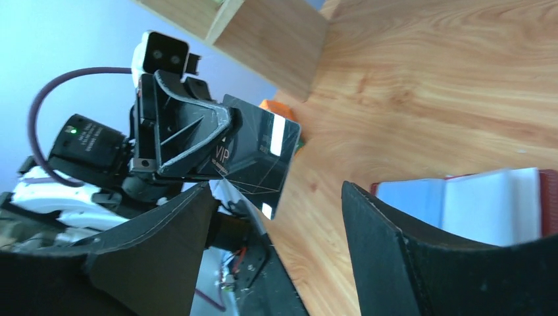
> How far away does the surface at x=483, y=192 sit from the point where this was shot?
Approximately 21.0 cm.
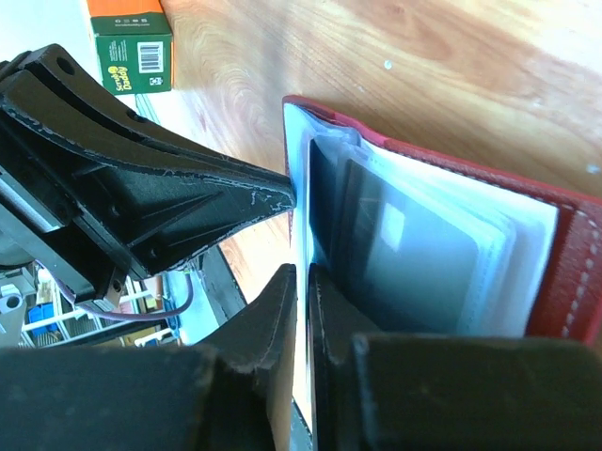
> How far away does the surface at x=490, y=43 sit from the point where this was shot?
Approximately 9.5 cm.
